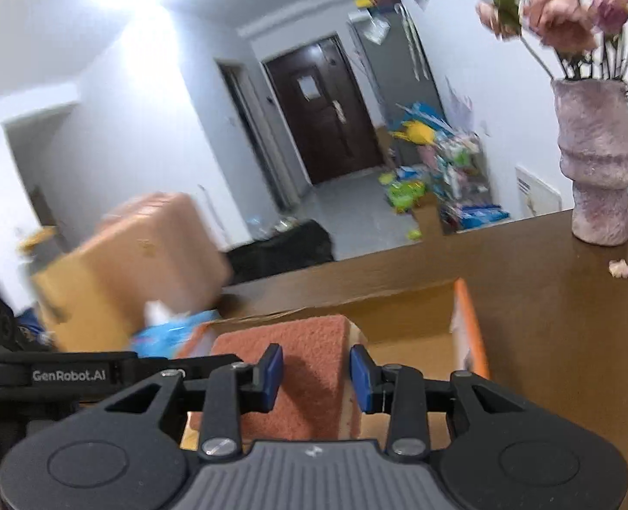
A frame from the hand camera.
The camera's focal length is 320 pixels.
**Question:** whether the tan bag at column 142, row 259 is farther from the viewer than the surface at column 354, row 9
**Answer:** No

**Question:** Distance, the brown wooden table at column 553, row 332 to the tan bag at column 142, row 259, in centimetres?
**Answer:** ~61.1 centimetres

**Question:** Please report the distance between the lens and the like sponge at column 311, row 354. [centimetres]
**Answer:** ~13.9 centimetres

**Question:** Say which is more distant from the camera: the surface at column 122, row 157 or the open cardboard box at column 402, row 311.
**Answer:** The surface at column 122, row 157

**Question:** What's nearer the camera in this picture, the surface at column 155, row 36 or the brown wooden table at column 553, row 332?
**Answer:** The brown wooden table at column 553, row 332

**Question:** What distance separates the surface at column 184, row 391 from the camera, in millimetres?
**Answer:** ~83 millimetres

